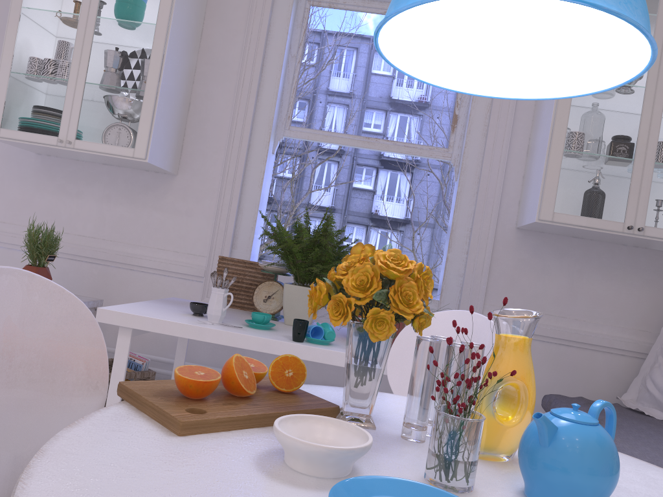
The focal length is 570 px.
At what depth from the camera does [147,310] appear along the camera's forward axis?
85.7 inches

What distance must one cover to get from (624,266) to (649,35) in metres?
2.10

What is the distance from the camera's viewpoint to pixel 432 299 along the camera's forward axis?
9.76 ft

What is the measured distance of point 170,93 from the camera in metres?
2.84

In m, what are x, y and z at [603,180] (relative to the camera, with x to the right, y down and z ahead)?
(1.18, -0.30, 2.50)

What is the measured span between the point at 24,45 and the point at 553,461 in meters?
2.95

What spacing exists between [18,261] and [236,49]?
5.47 ft

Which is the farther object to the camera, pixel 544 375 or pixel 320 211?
pixel 320 211

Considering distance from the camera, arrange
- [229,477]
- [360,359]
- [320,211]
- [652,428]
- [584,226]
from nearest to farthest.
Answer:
[229,477], [360,359], [652,428], [584,226], [320,211]

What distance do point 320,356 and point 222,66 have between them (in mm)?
1835

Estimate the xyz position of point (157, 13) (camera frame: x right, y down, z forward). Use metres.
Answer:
(-0.82, -1.11, 2.72)

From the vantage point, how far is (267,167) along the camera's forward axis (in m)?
3.13

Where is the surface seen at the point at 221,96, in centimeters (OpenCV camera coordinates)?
(-59, -81, 308)

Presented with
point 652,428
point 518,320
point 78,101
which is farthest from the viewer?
point 78,101

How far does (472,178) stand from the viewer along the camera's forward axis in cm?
298

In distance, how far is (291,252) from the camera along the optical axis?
242 cm

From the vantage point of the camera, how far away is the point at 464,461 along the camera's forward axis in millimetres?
818

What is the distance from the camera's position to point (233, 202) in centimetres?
306

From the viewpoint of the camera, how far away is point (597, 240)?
9.41ft

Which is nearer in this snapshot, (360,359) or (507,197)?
(360,359)

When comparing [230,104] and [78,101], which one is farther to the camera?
[230,104]

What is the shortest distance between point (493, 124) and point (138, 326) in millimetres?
1984

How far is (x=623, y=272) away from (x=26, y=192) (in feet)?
10.4
